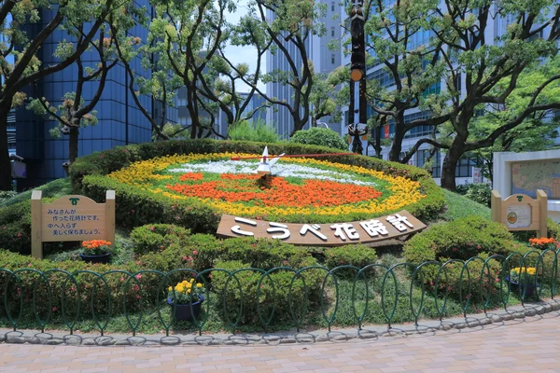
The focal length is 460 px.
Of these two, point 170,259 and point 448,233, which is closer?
point 170,259

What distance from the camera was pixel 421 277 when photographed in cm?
629

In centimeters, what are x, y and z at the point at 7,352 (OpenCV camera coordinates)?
(-270, 165, 457)

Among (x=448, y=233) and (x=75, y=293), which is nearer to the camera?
(x=75, y=293)

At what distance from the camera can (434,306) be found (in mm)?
6000

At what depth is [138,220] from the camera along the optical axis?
834 cm

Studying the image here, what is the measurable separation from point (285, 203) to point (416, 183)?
3.81m

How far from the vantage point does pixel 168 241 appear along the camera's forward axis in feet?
21.9

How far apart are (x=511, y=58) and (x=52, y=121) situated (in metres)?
34.6

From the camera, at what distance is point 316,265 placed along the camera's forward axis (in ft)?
19.3

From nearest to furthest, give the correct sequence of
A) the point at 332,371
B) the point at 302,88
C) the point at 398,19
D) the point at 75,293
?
1. the point at 332,371
2. the point at 75,293
3. the point at 398,19
4. the point at 302,88

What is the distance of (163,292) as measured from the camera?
5867 millimetres

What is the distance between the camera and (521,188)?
1221 centimetres

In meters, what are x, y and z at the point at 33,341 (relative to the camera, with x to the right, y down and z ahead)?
(-2.60, 1.63, 4.86)

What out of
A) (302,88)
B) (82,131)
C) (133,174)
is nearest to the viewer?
(133,174)

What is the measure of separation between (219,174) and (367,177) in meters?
3.97

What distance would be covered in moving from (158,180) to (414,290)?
6.46m

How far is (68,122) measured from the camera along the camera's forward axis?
1898 cm

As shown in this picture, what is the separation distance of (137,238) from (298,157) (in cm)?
804

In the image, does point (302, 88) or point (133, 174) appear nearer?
point (133, 174)

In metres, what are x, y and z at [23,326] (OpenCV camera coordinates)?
(-2.92, 1.60, 5.27)

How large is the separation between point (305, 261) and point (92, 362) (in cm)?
282

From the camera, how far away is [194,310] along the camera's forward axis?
17.6ft
